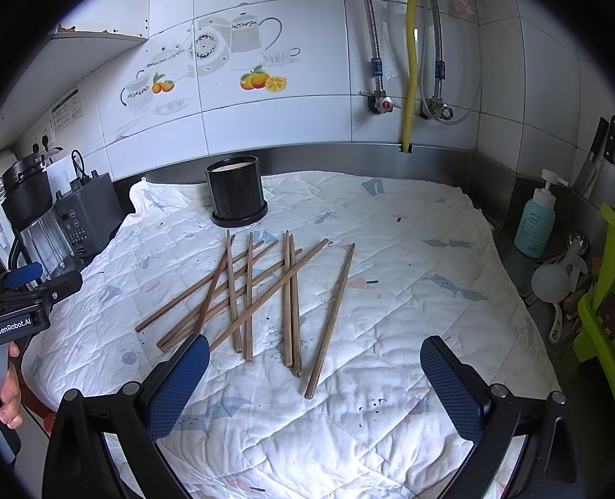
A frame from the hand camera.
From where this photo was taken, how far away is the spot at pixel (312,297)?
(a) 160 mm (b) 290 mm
b
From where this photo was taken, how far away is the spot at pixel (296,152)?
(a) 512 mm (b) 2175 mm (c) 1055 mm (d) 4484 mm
a
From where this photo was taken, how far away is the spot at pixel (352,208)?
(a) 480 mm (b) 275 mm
a
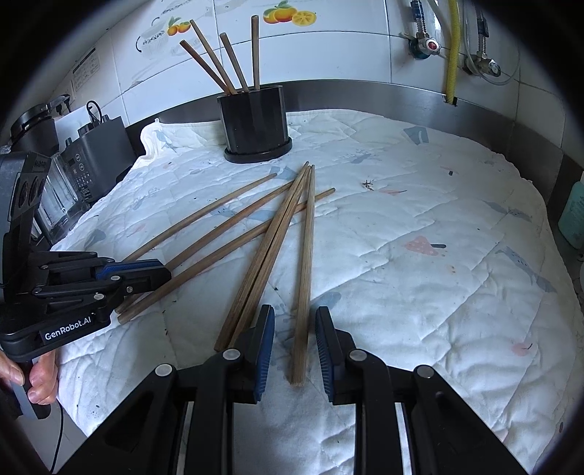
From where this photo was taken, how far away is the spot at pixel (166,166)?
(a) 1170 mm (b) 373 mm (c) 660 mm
b
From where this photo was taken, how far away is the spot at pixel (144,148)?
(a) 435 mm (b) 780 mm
a
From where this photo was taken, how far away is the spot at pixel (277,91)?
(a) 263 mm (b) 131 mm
a
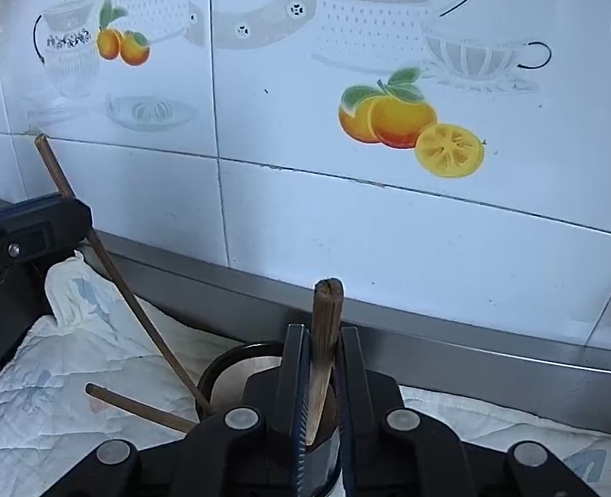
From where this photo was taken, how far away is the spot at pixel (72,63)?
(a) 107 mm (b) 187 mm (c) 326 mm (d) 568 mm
c
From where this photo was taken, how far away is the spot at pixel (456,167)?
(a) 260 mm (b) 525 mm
a
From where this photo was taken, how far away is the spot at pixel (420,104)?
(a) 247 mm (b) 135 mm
a
